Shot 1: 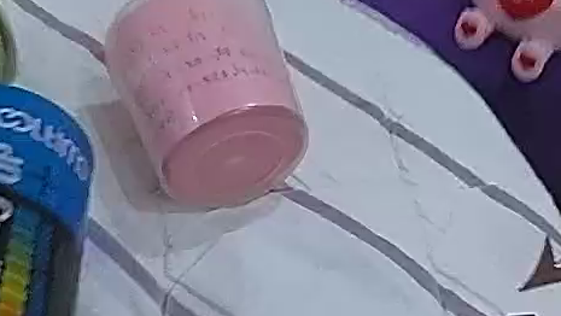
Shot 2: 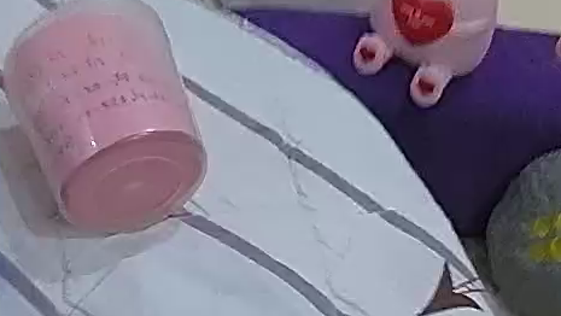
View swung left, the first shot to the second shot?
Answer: no
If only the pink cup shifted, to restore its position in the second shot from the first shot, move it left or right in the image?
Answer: left
